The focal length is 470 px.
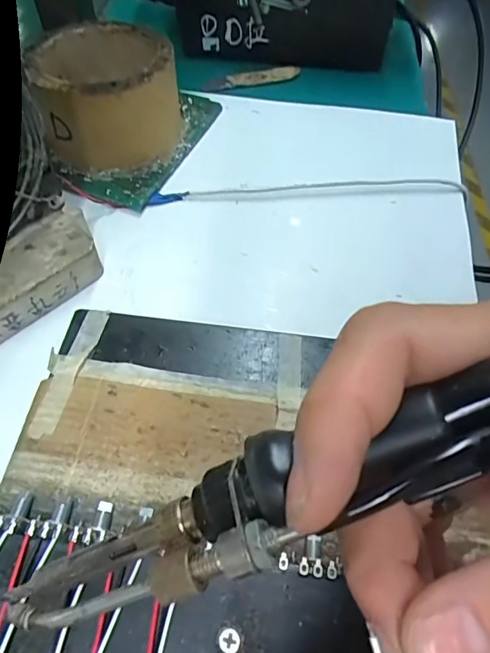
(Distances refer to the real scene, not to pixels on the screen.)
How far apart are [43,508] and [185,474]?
5.9cm

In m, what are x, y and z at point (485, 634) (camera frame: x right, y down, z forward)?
(0.047, 0.060, 0.091)

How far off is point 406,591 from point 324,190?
26.2 cm

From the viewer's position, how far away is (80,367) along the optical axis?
230 millimetres

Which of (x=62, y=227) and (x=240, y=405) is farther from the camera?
(x=62, y=227)

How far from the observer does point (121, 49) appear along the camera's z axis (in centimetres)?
32.7

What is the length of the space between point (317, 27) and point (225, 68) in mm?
85

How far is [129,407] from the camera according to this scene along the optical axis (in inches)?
8.58

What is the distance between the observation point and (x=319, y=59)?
41.1 centimetres

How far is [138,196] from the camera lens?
31.0cm

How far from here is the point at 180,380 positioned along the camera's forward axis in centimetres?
22.8

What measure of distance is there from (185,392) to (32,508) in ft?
0.259

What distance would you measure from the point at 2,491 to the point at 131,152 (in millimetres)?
221

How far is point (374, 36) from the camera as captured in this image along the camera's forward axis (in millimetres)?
420

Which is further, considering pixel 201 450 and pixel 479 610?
pixel 201 450

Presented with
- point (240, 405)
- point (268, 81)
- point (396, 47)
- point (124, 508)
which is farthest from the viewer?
point (396, 47)

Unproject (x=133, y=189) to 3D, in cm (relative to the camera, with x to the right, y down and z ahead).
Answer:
(-7.4, -9.1, 31.2)

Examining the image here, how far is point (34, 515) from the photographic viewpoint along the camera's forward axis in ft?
0.629

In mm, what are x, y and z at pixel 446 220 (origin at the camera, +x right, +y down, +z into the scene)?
(136, -72, 317)

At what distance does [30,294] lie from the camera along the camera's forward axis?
244 mm

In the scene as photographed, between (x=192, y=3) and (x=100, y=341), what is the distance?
1.010 feet

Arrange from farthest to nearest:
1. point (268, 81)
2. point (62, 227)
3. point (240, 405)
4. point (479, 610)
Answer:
point (268, 81) > point (62, 227) > point (240, 405) > point (479, 610)

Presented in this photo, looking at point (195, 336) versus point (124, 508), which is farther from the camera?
point (195, 336)
